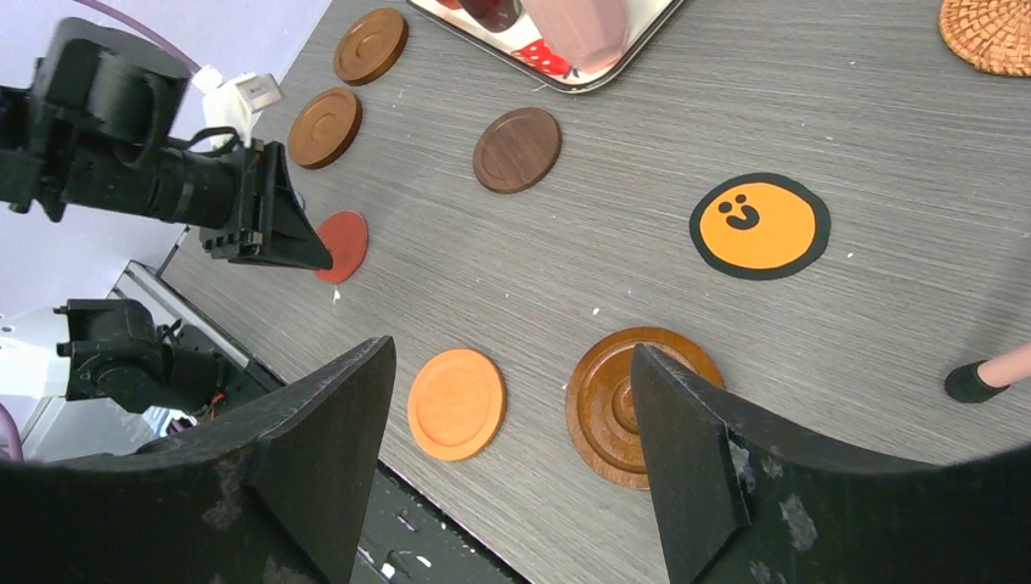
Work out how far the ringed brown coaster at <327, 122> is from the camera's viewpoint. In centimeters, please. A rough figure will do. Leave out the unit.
63

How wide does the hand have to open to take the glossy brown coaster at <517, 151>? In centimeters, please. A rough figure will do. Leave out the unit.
9

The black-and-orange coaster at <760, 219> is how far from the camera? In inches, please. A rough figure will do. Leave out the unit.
15

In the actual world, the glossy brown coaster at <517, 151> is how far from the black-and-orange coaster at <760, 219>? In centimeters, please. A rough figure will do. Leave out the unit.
22

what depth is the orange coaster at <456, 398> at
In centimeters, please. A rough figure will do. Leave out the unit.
42

